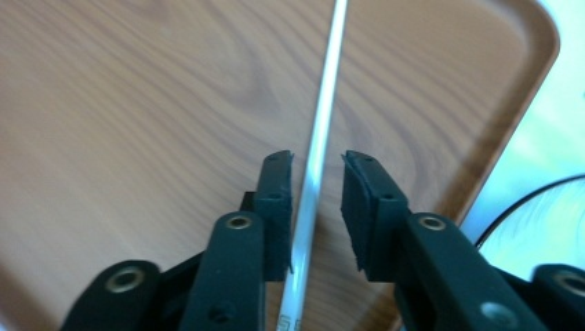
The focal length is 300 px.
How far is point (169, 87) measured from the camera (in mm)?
136

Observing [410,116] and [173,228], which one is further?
[410,116]

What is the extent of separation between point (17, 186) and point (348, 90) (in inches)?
5.69

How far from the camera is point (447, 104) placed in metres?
0.146

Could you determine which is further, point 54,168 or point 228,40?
point 228,40

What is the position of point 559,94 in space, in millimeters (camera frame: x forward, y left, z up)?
(159, -144, 39)

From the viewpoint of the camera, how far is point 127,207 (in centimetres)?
11.8

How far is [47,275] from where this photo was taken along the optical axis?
0.108 m

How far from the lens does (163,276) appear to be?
0.063 metres

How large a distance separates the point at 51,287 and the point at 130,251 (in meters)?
0.028

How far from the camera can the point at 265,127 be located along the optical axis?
134 mm

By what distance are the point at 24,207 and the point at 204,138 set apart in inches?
2.87

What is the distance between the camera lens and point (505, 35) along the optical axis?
16.5 cm

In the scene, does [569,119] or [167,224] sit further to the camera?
[569,119]

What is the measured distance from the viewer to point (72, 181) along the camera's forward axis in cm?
11.9

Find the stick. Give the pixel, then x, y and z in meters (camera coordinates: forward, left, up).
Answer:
(324, 104), at (0.139, -0.016, 0.029)

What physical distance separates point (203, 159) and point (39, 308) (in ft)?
0.251

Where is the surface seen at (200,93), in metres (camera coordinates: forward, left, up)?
(0.136, 0.041, 0.033)
